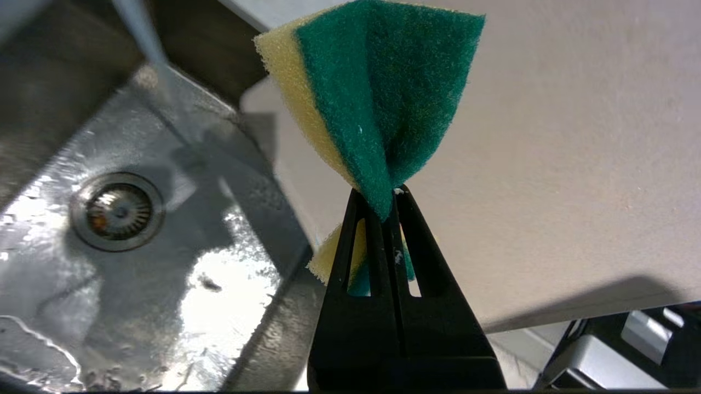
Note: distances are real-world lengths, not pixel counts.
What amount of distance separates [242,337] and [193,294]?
10.1 centimetres

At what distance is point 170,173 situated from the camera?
0.559 metres

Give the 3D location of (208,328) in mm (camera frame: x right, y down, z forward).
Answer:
(-216, 190, 539)

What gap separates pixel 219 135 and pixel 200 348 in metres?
0.340

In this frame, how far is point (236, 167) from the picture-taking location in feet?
1.960

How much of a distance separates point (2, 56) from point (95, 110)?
0.142 m

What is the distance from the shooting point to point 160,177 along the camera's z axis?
553 mm

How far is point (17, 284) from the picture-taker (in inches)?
18.30

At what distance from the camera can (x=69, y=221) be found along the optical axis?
49.9 cm

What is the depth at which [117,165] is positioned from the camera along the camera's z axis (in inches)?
20.95

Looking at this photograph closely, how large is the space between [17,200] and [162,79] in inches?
10.26

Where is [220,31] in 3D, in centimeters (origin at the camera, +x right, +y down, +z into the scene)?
(-16.4, -21.8, 44.3)

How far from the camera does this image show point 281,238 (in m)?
0.600

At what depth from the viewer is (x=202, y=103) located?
0.591m

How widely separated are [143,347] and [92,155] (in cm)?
29.1

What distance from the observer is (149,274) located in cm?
52.4

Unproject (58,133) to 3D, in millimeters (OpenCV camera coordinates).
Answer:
(-385, -93, 461)

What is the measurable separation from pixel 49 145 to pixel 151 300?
0.819ft
